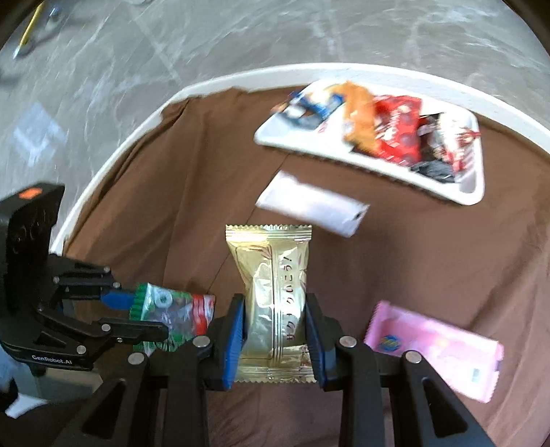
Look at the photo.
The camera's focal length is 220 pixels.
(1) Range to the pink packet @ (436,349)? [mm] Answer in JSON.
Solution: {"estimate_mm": 105}
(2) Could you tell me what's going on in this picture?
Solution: A black gripper is over a brown surface with several shiny wrapped packets on it, some of them sitting on a white tray.
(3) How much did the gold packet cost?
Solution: The photo can't tell me its price.
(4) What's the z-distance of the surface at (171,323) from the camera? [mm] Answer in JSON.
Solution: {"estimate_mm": 157}
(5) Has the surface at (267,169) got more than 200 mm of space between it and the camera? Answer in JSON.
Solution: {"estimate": true}
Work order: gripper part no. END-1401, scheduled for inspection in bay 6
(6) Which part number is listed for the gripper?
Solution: END-1401
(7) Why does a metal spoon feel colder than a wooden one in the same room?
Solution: Metal conducts heat away from your hand faster than wood does.
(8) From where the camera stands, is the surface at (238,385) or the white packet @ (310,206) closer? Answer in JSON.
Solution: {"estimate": "surface at (238,385)"}
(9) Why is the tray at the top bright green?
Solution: It isn't green; the tray is white.
